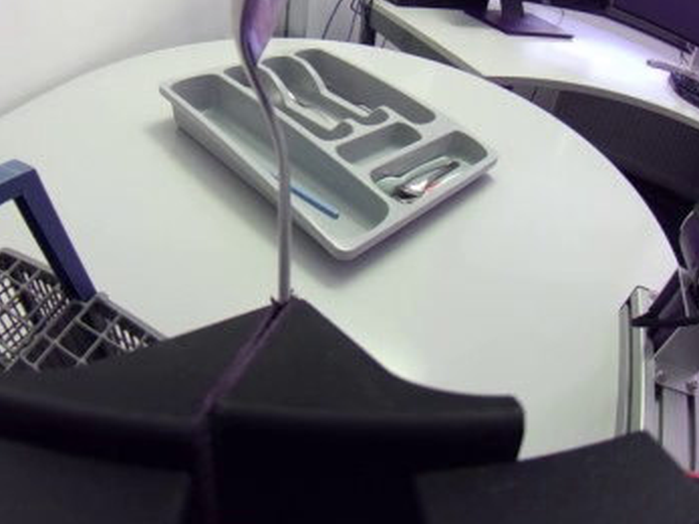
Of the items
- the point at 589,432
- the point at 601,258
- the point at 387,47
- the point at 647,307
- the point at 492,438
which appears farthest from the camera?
the point at 387,47

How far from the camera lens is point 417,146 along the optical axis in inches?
20.64

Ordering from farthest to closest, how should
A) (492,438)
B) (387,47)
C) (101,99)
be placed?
(387,47)
(101,99)
(492,438)

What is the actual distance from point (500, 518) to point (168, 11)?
102.1 cm

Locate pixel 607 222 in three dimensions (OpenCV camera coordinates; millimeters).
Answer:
(342, -40, 535)

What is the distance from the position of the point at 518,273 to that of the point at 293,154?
28.5 cm

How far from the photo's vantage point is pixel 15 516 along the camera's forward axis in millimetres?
29

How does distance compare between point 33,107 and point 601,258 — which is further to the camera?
point 33,107

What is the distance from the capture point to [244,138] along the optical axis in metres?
0.558

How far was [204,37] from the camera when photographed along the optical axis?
0.954 meters

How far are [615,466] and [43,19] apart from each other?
836mm

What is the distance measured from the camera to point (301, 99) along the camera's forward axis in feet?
2.106

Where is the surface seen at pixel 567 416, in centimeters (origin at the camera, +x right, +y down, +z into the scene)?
(18.2, 13.3, 33.6)

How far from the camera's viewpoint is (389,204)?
1.461 feet

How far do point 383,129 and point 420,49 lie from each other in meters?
0.680

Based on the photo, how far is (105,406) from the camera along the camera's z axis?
0.130 feet

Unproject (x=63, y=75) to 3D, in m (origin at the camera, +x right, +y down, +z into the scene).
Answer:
(-0.503, -0.316, 0.639)

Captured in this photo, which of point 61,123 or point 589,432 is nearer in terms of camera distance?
point 589,432

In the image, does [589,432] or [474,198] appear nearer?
[589,432]

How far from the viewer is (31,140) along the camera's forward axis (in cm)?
50.0

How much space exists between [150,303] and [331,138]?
30.6cm

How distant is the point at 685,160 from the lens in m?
1.822

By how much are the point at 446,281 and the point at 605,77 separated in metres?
0.981
